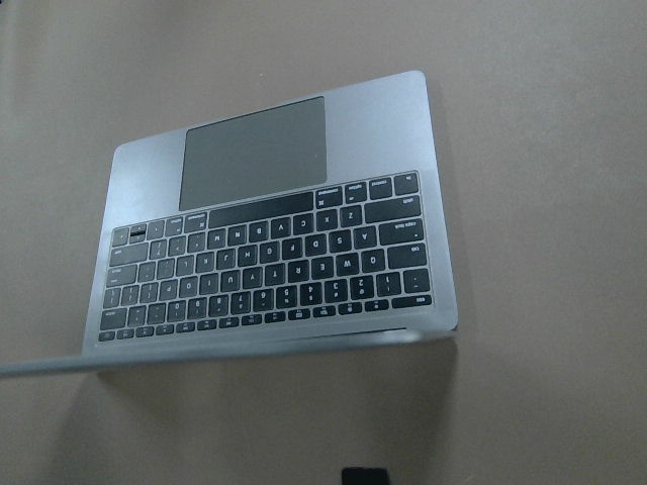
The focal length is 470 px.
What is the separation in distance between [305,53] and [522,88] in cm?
19.6

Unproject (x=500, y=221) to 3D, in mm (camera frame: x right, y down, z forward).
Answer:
(121, -13, 321)

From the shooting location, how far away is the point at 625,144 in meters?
0.312

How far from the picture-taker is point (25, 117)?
545 mm

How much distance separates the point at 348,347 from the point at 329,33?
0.289m

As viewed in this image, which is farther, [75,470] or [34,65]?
[34,65]

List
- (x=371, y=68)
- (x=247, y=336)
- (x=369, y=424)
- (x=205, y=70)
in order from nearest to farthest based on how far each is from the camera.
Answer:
(x=369, y=424) < (x=247, y=336) < (x=371, y=68) < (x=205, y=70)

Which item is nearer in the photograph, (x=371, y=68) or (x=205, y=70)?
(x=371, y=68)

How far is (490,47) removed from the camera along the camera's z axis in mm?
372

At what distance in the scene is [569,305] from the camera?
29.0cm

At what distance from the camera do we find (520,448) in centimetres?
27.2

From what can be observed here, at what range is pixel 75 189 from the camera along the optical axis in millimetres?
474

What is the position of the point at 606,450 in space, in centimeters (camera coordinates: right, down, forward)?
(15.6, 11.6, 25.8)

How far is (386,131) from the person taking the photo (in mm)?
367

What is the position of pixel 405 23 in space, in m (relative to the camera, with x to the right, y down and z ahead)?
(0.071, -0.190, 0.409)

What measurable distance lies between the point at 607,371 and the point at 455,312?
0.091 m

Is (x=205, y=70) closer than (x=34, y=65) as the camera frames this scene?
Yes

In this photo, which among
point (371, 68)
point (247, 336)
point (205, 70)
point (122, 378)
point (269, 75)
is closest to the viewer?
point (247, 336)

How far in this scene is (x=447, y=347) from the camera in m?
0.305

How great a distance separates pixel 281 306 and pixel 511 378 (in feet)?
0.527

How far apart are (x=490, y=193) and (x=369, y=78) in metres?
0.150

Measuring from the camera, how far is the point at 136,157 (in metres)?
0.450

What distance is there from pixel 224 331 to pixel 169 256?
0.089 m
